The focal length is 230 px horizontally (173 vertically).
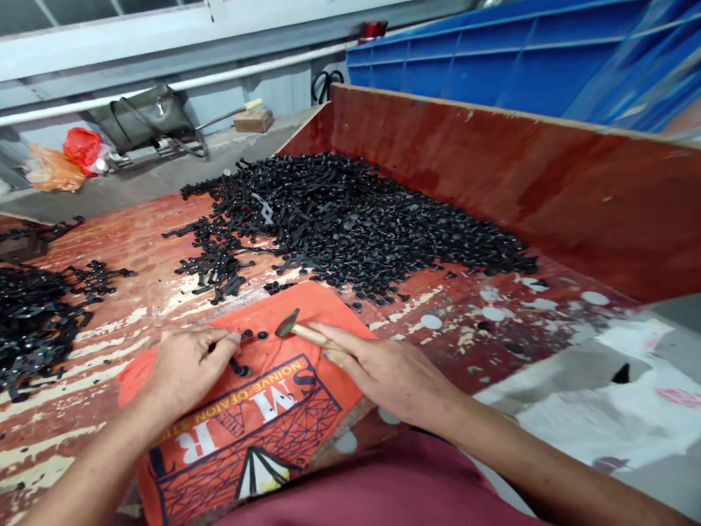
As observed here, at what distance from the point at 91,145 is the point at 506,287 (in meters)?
0.907

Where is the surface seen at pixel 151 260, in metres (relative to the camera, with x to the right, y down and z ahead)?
(-0.427, -0.008, 0.392)

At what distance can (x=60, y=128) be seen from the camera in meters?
0.357

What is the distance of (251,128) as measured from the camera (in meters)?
0.564

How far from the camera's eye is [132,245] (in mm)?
406

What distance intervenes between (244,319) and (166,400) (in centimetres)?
16.8

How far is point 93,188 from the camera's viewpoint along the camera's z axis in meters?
0.411

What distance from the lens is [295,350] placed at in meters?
0.310

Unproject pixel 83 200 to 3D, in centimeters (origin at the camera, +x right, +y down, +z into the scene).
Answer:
(-70.3, -22.7, 41.8)

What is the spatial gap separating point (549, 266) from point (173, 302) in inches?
25.56

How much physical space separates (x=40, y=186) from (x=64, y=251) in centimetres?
21.6

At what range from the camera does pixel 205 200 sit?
53.3 cm

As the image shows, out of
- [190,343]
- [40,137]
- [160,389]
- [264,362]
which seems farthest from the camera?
[40,137]

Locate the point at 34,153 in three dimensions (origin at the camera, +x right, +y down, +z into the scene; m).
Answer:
(-0.652, -0.314, 0.290)

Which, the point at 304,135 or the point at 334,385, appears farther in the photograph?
the point at 304,135

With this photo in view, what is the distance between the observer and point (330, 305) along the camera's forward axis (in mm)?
362

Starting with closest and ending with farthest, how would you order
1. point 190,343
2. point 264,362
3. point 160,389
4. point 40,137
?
1. point 160,389
2. point 190,343
3. point 264,362
4. point 40,137

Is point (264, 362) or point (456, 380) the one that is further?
point (456, 380)

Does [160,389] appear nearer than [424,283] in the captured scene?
Yes

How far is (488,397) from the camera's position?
613mm

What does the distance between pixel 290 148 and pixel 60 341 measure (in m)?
0.823

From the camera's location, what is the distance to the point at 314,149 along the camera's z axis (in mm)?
707

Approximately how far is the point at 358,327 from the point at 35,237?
2.652 ft
